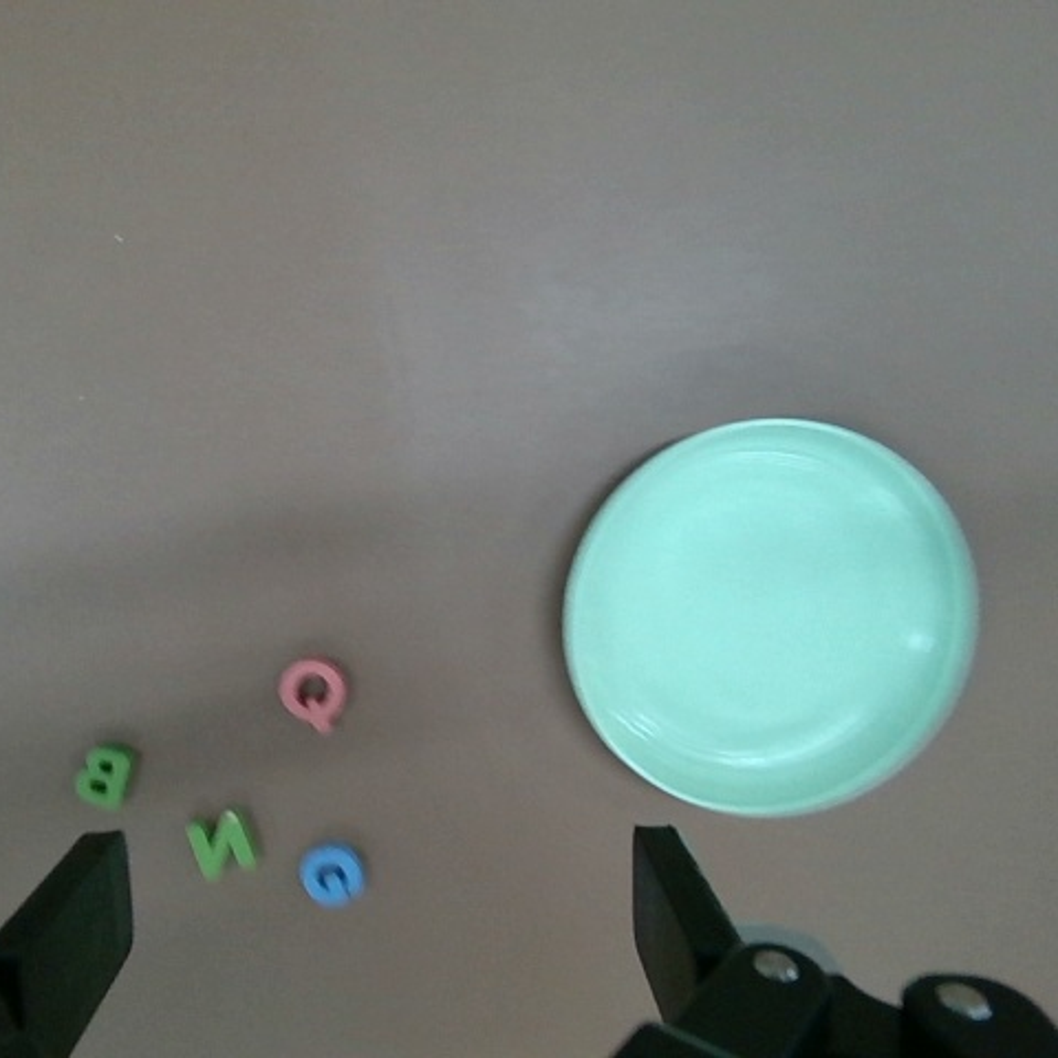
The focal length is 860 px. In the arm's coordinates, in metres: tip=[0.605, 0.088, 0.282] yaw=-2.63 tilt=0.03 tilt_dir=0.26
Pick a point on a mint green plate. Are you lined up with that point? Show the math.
Mint green plate: at (772, 589)
Going straight down, the gripper lands at: (425, 587)
Gap right in the picture: about 0.181 m
Gap up in the picture: about -0.003 m
Picture right, in the arm's axes = (cos(yaw), sin(yaw)) = (cos(-2.63), sin(-2.63)) = (-0.872, -0.490)
Picture up, in the arm's axes = (-sin(yaw), cos(yaw)) = (0.490, -0.872)
Move = gap right * picture right + gap up * picture up = 0.181 * (-0.872, -0.490) + (-0.003) * (0.490, -0.872) = (-0.159, -0.086) m
Goal = tip + move = (0.605, 0.088) + (-0.159, -0.086) = (0.446, 0.002) m
Distance to move = sqrt((-0.159)^2 + (-0.086)^2) = 0.181 m
Lined up (within 0.02 m)? 0.181 >= 0.02, so no
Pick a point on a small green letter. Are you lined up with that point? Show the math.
Small green letter: at (228, 838)
Going straight down, the gripper lands at: (425, 587)
Gap right in the picture: about -0.109 m
Gap up in the picture: about -0.136 m
Picture right, in the arm's axes = (cos(yaw), sin(yaw)) = (cos(-2.63), sin(-2.63)) = (-0.872, -0.490)
Picture up, in the arm's axes = (-sin(yaw), cos(yaw)) = (0.490, -0.872)
Move = gap right * picture right + gap up * picture up = -0.109 * (-0.872, -0.490) + (-0.136) * (0.490, -0.872) = (0.028, 0.172) m
Goal = tip + move = (0.605, 0.088) + (0.028, 0.172) = (0.633, 0.260) m
Distance to move = sqrt(0.028^2 + 0.172^2) = 0.174 m
Lined up (within 0.02 m)? 0.174 >= 0.02, so no
